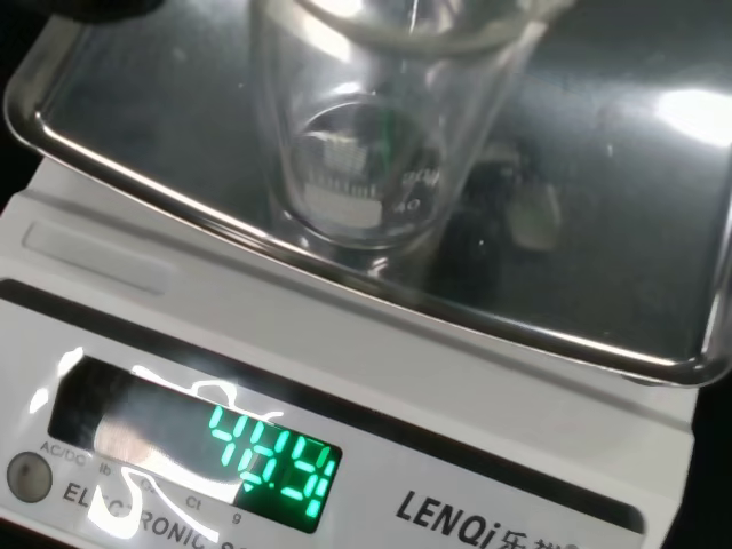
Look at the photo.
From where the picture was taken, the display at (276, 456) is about 19 centimeters away.
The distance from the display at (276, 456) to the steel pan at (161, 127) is 9 centimeters.
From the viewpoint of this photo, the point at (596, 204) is 19 centimeters away.
